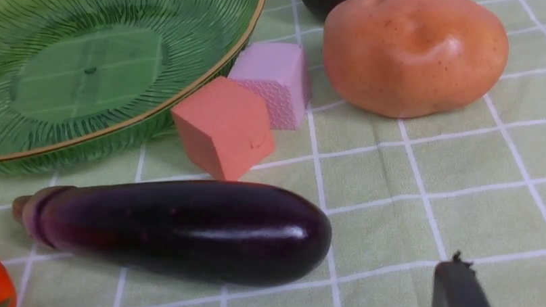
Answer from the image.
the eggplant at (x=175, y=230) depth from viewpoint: 0.249 m
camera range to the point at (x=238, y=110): 0.301 m
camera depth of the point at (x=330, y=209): 0.291 m
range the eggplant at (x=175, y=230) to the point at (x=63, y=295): 0.073 m
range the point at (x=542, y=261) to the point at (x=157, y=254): 0.159 m
